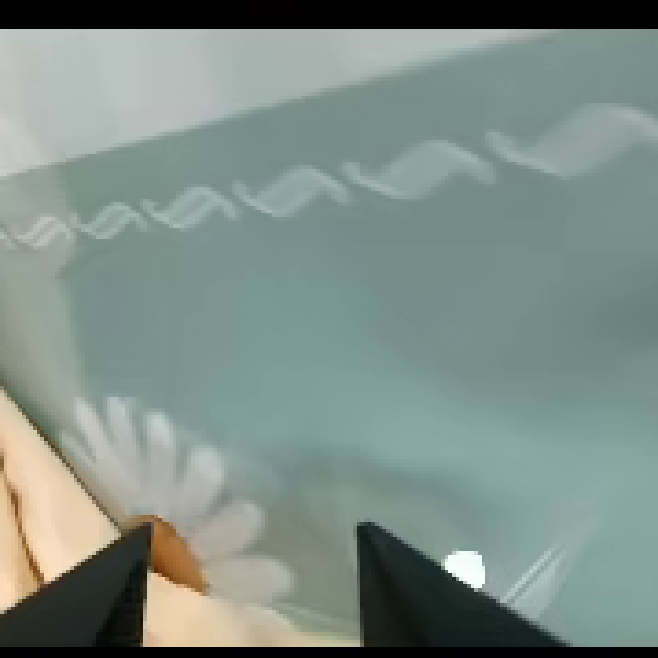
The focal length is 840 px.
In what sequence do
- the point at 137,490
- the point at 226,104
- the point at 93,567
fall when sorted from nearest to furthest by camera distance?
the point at 93,567
the point at 226,104
the point at 137,490

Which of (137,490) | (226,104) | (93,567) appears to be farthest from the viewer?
(137,490)

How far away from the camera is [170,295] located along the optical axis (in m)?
0.25

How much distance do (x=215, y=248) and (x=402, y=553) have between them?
0.10m

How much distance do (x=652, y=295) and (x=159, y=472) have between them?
176mm

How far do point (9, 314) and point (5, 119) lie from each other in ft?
0.25

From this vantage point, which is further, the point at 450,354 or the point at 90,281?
the point at 90,281

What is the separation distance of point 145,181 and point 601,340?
13.5cm

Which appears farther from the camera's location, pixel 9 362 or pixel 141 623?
pixel 9 362

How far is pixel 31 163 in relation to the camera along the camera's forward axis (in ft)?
0.90

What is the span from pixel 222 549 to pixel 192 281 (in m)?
0.09

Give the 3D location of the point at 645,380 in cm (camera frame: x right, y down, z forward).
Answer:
(6.0, 1.0, 16.8)

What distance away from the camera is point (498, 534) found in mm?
200

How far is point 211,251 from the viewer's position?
0.23 metres

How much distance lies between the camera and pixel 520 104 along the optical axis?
169mm

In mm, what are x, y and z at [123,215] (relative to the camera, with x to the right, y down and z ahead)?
(-62, -35, 254)

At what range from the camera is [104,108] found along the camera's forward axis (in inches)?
9.61

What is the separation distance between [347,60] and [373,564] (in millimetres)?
109

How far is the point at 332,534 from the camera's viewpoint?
0.781 ft

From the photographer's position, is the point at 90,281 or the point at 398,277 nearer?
the point at 398,277

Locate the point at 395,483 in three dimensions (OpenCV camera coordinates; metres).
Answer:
(0.017, 0.040, 0.216)

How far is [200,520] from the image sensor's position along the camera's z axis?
277 millimetres

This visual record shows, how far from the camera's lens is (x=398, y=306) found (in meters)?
0.20
